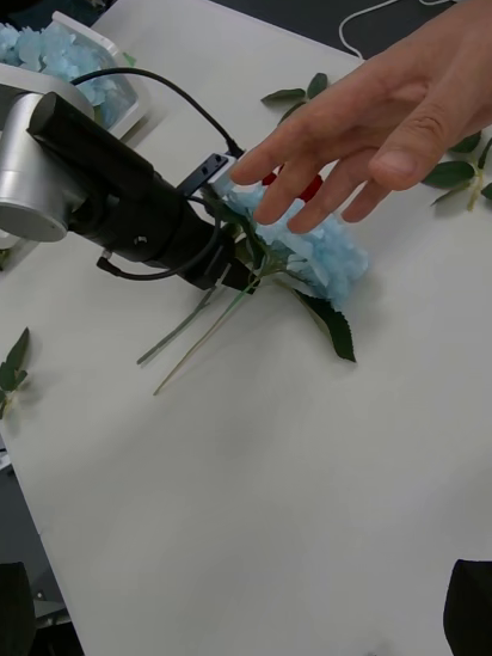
Input: Depth estimate for point (208, 80), please.
Output: 787 millimeters
Input: Is it point (466, 155) or point (430, 461) that's farther from the camera?
Output: point (466, 155)
Input: Is point (323, 65) less than 300 millimeters from the camera?
Output: nope
Input: Which one is more distant from the lens: point (446, 176) or point (367, 555)?
Output: point (446, 176)
Input: Estimate, in the real 3D scene, the distance from point (323, 65) to point (466, 155).
Output: 283 millimeters
